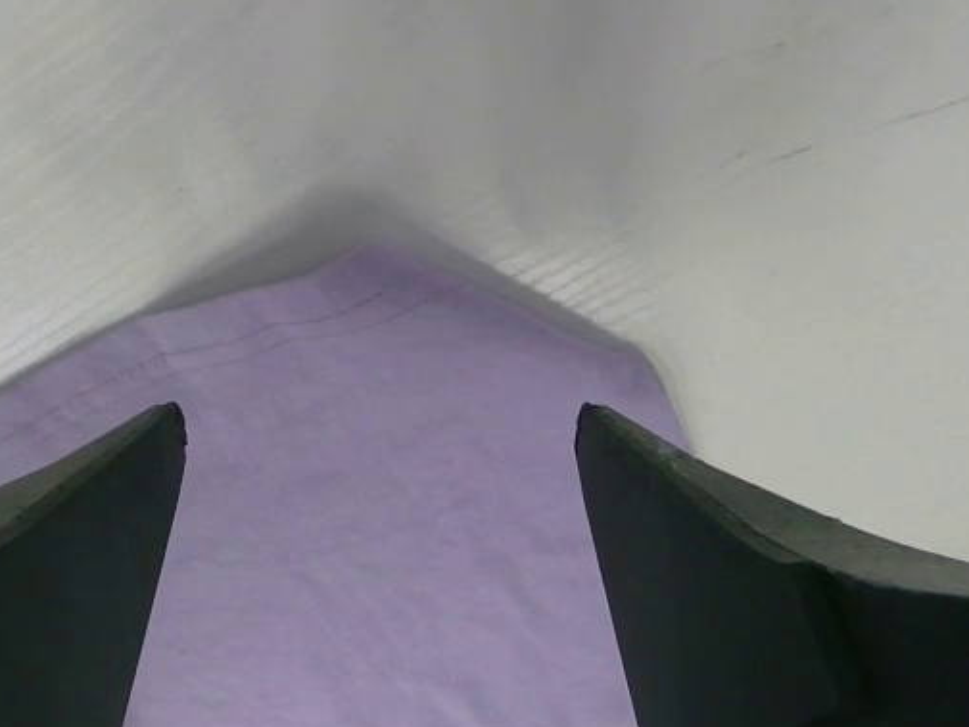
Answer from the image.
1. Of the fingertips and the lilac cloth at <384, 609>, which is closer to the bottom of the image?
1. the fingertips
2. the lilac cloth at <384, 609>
2
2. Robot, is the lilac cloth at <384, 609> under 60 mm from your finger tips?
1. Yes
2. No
2
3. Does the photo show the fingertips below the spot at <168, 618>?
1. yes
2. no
2
